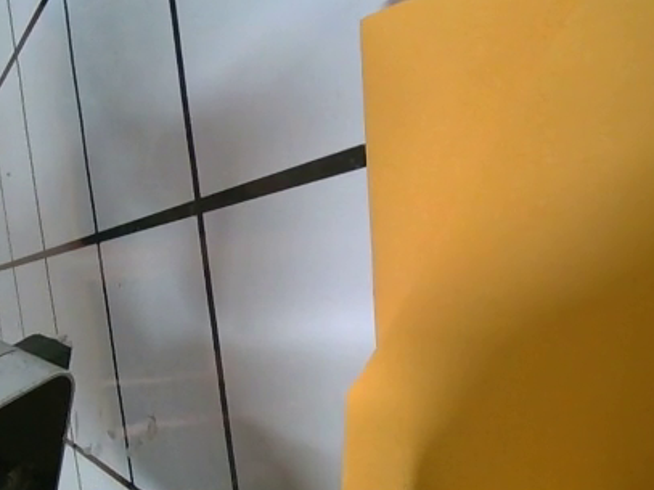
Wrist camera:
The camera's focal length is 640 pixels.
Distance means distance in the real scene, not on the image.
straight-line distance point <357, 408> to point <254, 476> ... 7 cm
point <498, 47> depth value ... 8 cm
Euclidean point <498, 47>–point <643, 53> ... 2 cm
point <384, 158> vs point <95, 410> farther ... point <95, 410>
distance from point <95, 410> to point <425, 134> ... 25 cm
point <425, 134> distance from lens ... 9 cm
